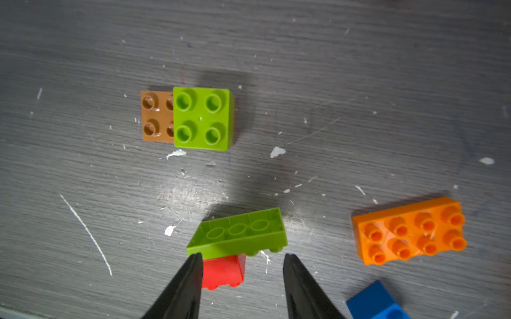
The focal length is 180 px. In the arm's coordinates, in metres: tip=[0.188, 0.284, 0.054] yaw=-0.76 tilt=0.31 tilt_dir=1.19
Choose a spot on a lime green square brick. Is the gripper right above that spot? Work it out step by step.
Lime green square brick: pixel (203, 106)
Where the gripper would land: (252, 246)
Error right in the picture ≈ -0.027 m
Error up in the picture ≈ 0.076 m
Picture right, in the arm's axes = (cos(yaw), sin(yaw)) = (cos(-0.76), sin(-0.76)) = (0.725, -0.689)
Picture up, in the arm's axes = (-sin(yaw), cos(yaw)) = (0.689, 0.725)
Move = error right · picture right + error up · picture up = -0.027 · (0.725, -0.689) + 0.076 · (0.689, 0.725) = (0.033, 0.074) m
Goal = tip + move = (0.188, 0.284) + (0.033, 0.074) = (0.221, 0.358) m
Length of the move = √(0.033² + 0.074²) = 0.081 m
Lined up (within 0.02 m)? 0.081 ≥ 0.02, so no
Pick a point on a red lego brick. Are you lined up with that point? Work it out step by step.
Red lego brick: pixel (224, 269)
Where the gripper would land: (252, 246)
Error right in the picture ≈ -0.017 m
Error up in the picture ≈ -0.017 m
Picture right, in the arm's axes = (cos(yaw), sin(yaw)) = (cos(-0.76), sin(-0.76)) = (0.725, -0.689)
Picture up, in the arm's axes = (-sin(yaw), cos(yaw)) = (0.689, 0.725)
Move = error right · picture right + error up · picture up = -0.017 · (0.725, -0.689) + (-0.017) · (0.689, 0.725) = (-0.024, -0.001) m
Goal = tip + move = (0.188, 0.284) + (-0.024, -0.001) = (0.164, 0.283) m
Length of the move = √((-0.024)² + (-0.001)²) = 0.024 m
Lined up (within 0.02 m)? 0.024 ≥ 0.02, so no
